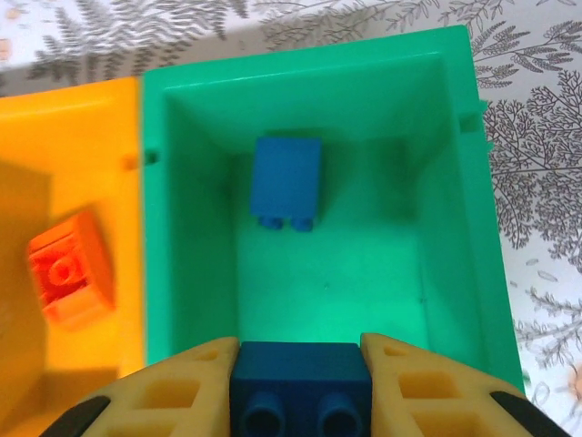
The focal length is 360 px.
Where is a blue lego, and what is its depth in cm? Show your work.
Position in the image: (285, 172)
Endpoints: (253, 180), (318, 185)
Size in the image = √((318 - 253)² + (185 - 180)²) = 65 px
Real size ≈ 3.1 cm
Distance = focal length × real size / size in the image = 360 × 3.1 / 65 = 17.2 cm
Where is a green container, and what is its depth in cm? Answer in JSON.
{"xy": [398, 259], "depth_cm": 18.6}
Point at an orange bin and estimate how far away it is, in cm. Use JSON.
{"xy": [69, 159], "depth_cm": 19.2}
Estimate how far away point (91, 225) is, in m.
0.205
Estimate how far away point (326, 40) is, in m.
0.209
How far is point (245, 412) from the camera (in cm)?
6.9
